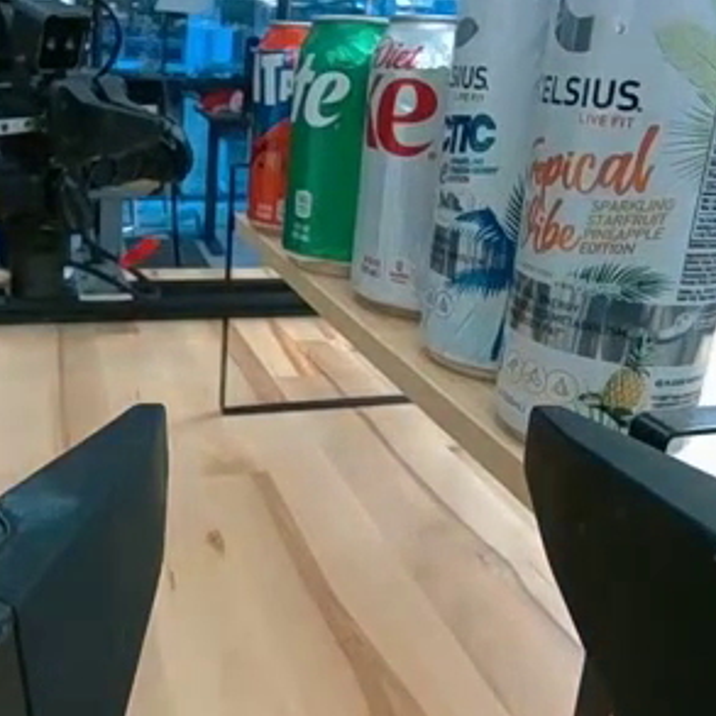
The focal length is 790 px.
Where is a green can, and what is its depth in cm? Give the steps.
Pixel: (343, 37)
Opposite edges: (308, 267), (346, 16)
Span in pixels = √((346 − 308)² + (267 − 16)²) = 254 px
Real span ≈ 12.7 cm
Depth = focal length × real span / span in pixels = 790 × 12.7 / 254 = 39.5 cm
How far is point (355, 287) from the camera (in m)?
0.356
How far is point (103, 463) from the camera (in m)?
0.086
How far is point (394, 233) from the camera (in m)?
0.330
